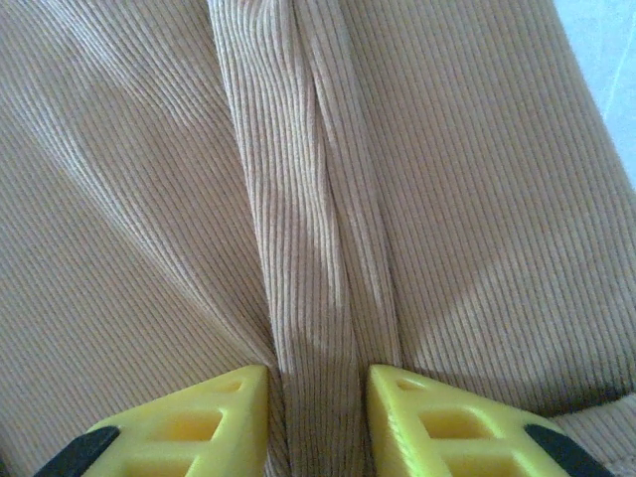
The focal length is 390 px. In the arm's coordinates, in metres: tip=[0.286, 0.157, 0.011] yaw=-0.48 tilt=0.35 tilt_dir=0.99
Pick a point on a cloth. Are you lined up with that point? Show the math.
Cloth: at (316, 189)
Spot straight below the gripper: (319, 387)
Offset right in the image ≈ 0.000 m
Offset up in the image ≈ 0.046 m
Image right, in the arm's axes = (cos(yaw), sin(yaw)) = (cos(-0.48), sin(-0.48)) = (0.887, -0.462)
Image up, in the arm's axes = (-sin(yaw), cos(yaw)) = (0.462, 0.887)
Move = offset right × image right + offset up × image up = 0.000 × (0.887, -0.462) + 0.046 × (0.462, 0.887) = (0.021, 0.041) m
New position = tip + move = (0.286, 0.157) + (0.021, 0.041) = (0.307, 0.198) m
Length of the move = √(0.021² + 0.041²) = 0.046 m
Lined up (within 0.02 m)? 0.046 ≥ 0.02, so no
